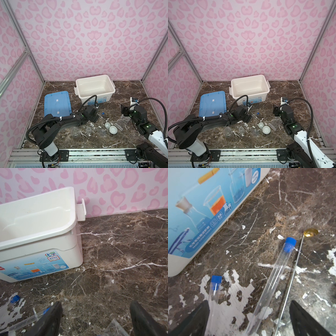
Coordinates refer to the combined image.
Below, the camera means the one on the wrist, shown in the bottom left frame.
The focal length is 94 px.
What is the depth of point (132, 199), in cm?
47.3
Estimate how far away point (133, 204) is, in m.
0.489
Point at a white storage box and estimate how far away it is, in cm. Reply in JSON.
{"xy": [22, 243], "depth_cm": 18.9}
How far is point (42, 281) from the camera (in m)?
0.325
